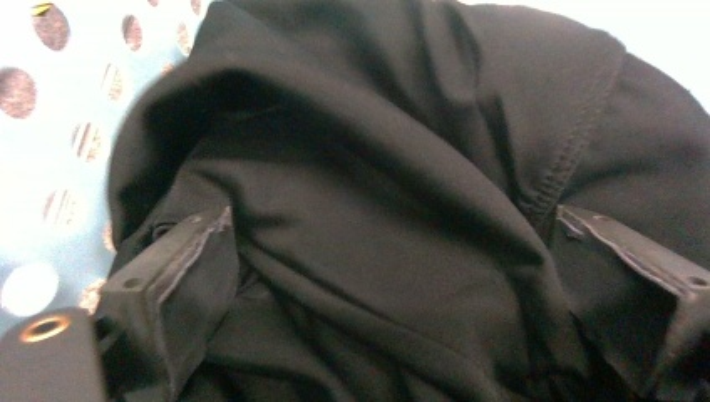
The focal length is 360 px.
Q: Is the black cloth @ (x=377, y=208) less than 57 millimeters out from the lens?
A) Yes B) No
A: B
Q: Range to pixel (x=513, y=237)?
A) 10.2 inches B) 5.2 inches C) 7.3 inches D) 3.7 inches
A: D
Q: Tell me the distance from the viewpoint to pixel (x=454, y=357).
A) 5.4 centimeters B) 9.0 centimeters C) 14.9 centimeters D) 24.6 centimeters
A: B
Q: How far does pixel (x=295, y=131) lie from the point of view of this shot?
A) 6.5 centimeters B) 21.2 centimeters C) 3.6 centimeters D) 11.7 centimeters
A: D
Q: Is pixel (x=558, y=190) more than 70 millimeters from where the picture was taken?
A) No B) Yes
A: B
